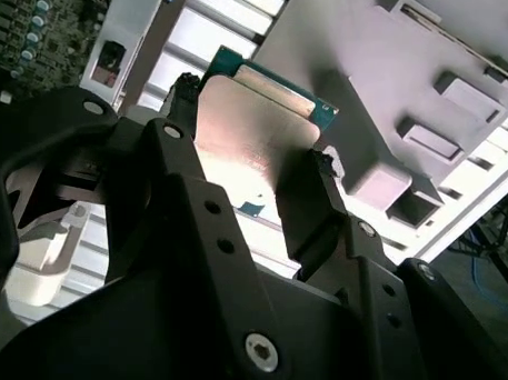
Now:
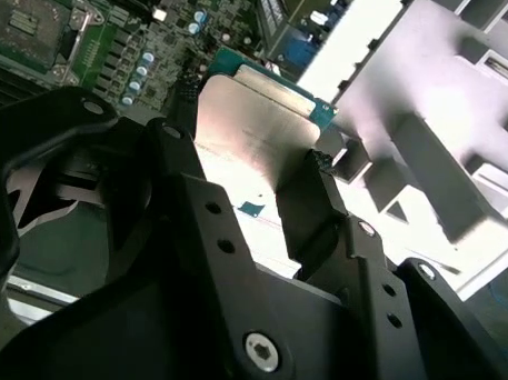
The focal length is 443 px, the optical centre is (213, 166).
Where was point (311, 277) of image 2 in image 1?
on the gripper
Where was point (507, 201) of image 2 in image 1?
[443, 167]
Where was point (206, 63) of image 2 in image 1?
[107, 14]
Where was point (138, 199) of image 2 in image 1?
on the gripper
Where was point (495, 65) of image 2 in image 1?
[412, 12]
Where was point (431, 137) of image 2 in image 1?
[349, 92]
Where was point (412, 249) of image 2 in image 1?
hidden
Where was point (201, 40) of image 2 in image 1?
out of view
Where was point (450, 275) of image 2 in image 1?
[395, 250]
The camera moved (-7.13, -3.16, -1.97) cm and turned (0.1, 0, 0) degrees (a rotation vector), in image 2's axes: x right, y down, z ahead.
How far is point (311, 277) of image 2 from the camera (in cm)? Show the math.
Match in image 1: it moves with the camera, so can't triangulate
Estimated depth ≈ 11.5 cm
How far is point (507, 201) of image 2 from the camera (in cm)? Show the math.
Match in image 1: (443, 167)
Lens distortion: small
With the camera's turn undone = (443, 167) rotated by (-0.1, 0, 0) degrees = (443, 168)
Shift in x = 443 - 507 = -64 px
Pixels from centre = 443 - 213 = 230 px
Depth = (focal length × move right - pixels from centre × move ahead) / shift = (443 × (-7.13) - 230 × (-1.97)) / (-64) = (-3158.59 - (-453.1)) / (-64) = -2705.49 / (-64) = 42.3 cm
